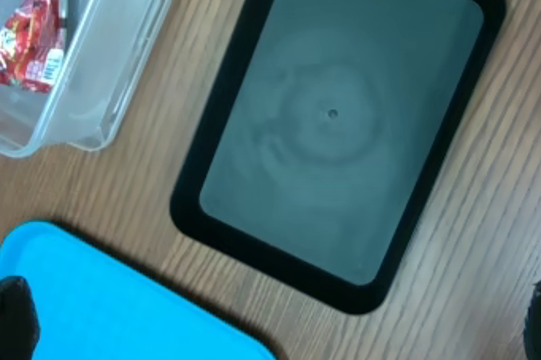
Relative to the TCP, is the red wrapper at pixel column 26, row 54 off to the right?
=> Nope.
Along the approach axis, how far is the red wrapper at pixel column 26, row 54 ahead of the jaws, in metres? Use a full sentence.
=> The remaining forward travel before the fingers are even with the red wrapper at pixel column 26, row 54 is 0.365 metres.
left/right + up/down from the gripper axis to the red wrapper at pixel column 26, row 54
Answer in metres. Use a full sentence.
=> The sideways and vertical offset from the gripper's axis to the red wrapper at pixel column 26, row 54 is 0.227 metres to the left and 0.067 metres down.
